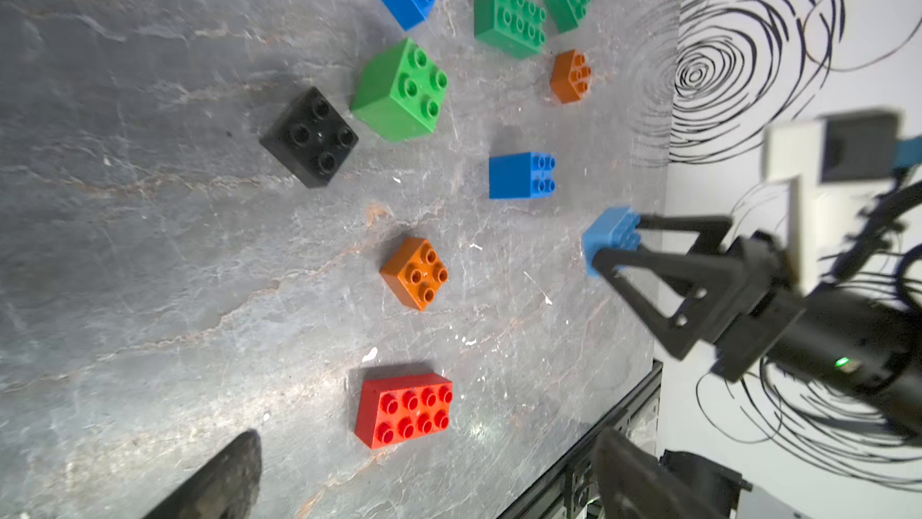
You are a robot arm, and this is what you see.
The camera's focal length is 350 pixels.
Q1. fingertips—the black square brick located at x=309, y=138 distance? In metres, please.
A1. About 0.126 metres from the black square brick located at x=309, y=138.

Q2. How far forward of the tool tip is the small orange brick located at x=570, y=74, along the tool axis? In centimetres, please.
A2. Still 29.8 centimetres.

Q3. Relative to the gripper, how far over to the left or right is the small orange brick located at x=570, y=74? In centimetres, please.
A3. 13.8 centimetres to the right, approximately.

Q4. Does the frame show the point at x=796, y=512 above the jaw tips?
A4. No.

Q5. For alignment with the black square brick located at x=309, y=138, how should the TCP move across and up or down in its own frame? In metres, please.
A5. The in-plane displacement from the gripper axis to the black square brick located at x=309, y=138 amounts to 0.052 metres to the left and 0.060 metres up.

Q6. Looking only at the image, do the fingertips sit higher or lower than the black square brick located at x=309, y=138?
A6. The fingertips are lower in the image.

